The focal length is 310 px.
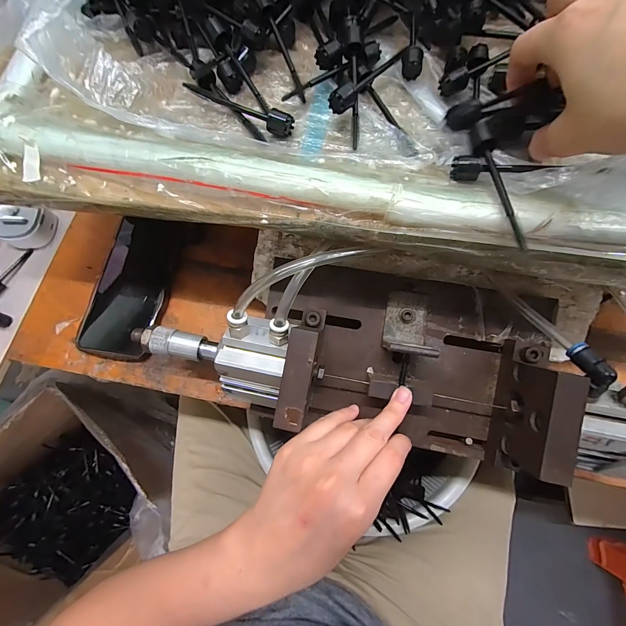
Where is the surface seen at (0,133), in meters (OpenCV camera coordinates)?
(-0.220, -0.127, 0.219)

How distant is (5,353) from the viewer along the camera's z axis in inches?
12.99

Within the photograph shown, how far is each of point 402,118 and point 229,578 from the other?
13.06 inches

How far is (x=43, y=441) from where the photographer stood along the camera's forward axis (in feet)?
2.316

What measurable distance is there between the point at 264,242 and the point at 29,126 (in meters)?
0.184

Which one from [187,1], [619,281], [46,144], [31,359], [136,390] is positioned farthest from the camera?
[136,390]

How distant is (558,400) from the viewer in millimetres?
195

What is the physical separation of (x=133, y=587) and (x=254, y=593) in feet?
0.360

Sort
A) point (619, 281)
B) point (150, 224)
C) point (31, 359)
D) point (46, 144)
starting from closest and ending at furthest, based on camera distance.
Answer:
point (619, 281)
point (46, 144)
point (31, 359)
point (150, 224)

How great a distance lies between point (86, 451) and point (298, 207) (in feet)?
2.889

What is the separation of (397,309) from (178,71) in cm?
26.2

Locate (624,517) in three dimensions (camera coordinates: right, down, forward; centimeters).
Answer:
(74.7, 49.2, 73.3)

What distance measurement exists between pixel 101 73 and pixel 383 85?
0.201 m

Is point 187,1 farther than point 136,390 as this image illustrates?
No

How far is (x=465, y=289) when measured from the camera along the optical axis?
269 millimetres

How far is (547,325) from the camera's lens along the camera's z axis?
227 mm

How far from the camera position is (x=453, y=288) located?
0.887 feet

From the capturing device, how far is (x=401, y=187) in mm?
186

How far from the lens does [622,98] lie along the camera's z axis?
135 mm

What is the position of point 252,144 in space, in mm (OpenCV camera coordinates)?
(-42, -118, 217)

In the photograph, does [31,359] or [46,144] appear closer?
[46,144]

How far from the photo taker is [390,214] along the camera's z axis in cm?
18.9

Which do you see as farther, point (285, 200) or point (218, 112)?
point (218, 112)
